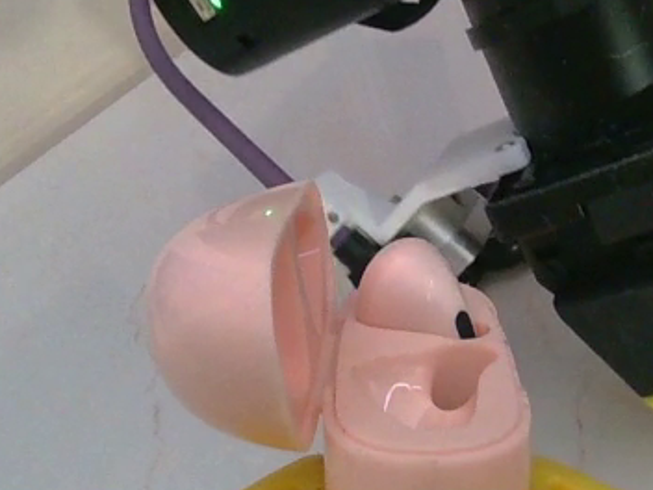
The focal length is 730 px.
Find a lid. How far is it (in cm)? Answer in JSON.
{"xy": [242, 286], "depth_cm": 6.7}
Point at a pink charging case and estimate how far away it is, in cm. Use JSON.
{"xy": [407, 370], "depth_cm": 8.0}
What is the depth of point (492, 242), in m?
0.309
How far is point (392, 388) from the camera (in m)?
0.076
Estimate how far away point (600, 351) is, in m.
0.194
